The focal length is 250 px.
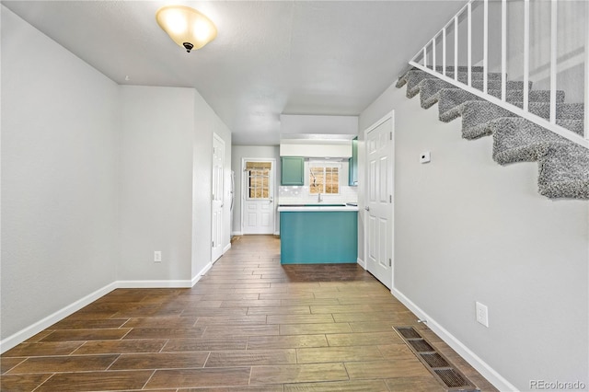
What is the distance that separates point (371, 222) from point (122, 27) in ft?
11.0

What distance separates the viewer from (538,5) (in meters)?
2.08

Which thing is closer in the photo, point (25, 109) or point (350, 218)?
point (25, 109)

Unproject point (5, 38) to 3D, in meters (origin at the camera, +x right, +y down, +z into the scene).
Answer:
(-2.02, -1.11, 1.76)

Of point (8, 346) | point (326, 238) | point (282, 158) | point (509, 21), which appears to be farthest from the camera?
point (282, 158)

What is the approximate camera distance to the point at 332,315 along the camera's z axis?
2330mm

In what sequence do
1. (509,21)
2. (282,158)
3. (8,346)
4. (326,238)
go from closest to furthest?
(8,346), (509,21), (326,238), (282,158)

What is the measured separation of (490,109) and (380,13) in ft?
3.32

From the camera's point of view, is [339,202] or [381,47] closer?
[381,47]

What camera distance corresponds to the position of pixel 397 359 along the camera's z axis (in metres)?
1.71

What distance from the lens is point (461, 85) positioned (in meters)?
1.76

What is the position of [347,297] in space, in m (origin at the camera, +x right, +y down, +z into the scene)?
(0.57, 1.10, 2.72)

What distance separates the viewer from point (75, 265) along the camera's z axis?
2.36 meters

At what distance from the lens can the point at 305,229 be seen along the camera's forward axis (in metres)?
4.01

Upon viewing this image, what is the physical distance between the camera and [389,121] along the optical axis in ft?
9.82

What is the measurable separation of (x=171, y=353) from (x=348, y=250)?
290 cm

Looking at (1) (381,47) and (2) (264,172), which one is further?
(2) (264,172)

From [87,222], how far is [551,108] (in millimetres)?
3555

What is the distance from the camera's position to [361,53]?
228cm

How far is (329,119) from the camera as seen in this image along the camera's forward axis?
4199mm

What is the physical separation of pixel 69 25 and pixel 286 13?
1.66m

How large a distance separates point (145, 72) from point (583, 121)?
354 centimetres

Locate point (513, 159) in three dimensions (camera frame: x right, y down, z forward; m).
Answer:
(1.17, -0.19, 1.34)
